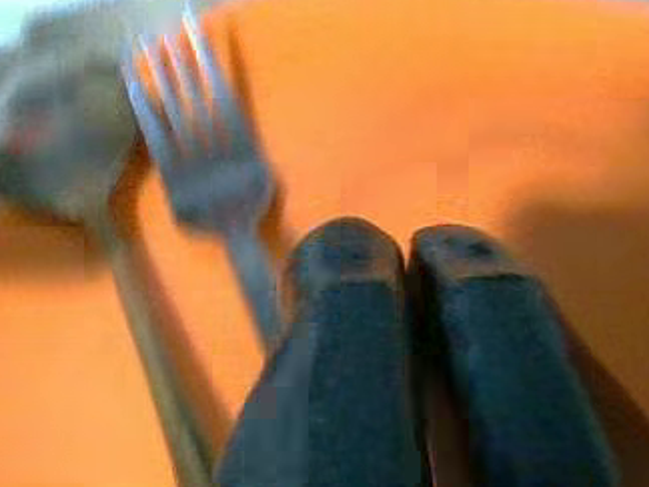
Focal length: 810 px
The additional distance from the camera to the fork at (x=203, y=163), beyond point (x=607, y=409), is 12.3 cm.
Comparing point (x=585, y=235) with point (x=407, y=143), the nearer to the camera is point (x=585, y=235).
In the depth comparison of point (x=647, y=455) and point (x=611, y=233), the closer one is point (x=647, y=455).
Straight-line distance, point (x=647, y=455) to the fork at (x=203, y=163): 14.0 cm.
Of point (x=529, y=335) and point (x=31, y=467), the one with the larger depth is point (x=31, y=467).
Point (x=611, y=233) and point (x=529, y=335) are 9.4 cm apart.
